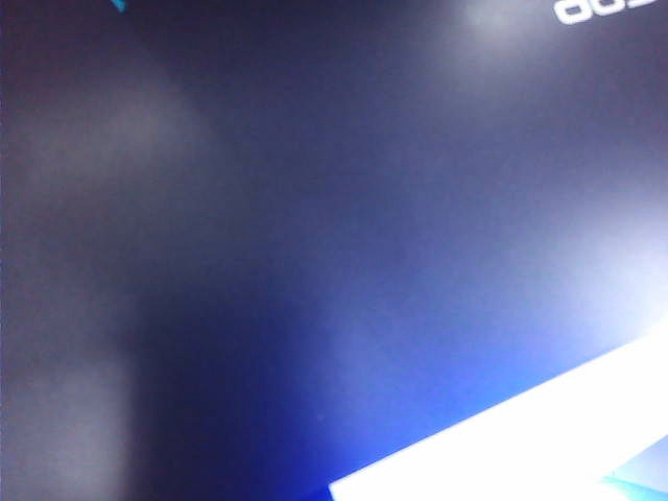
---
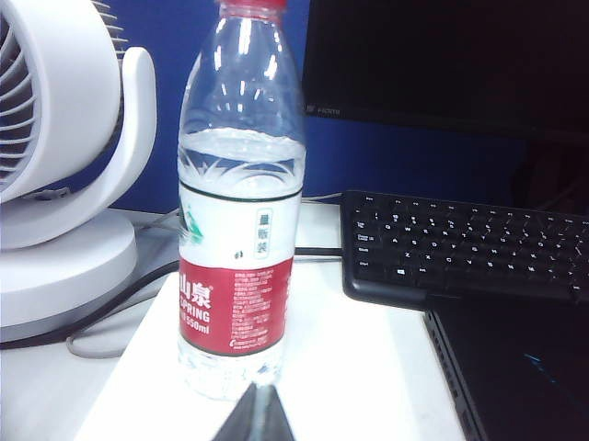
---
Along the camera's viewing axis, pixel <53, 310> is 0.324 m out.
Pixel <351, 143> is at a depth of 0.555 m.
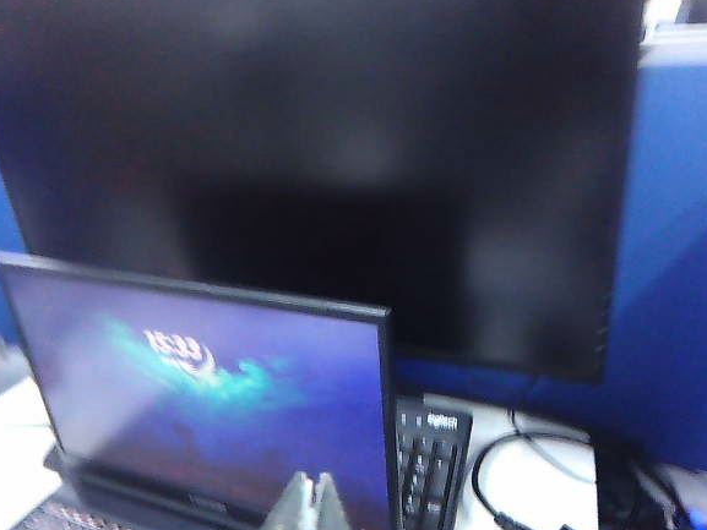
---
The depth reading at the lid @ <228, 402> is 0.438 m.
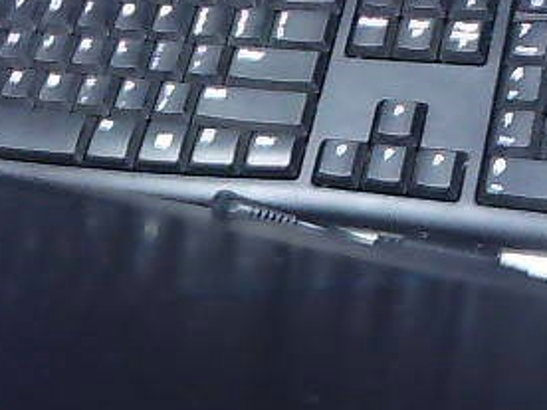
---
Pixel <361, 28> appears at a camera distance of 0.363 m.
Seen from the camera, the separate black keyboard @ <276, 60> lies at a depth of 0.369 m.
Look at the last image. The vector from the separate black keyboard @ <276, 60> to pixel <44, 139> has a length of 0.105 m.
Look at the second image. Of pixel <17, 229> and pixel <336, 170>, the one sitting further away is pixel <336, 170>.
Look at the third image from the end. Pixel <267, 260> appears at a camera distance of 0.208 m.
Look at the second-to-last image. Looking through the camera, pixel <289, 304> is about 0.377 m away.
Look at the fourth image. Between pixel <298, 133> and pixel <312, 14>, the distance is 0.054 m.
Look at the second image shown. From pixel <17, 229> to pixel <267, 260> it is 0.248 m.
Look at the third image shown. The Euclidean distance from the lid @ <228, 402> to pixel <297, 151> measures 0.211 m.
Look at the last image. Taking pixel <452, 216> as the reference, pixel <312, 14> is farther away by 0.051 m.
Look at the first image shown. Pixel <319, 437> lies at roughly 0.072 m from the camera.
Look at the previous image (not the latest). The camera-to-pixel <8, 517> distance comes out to 0.552 m.
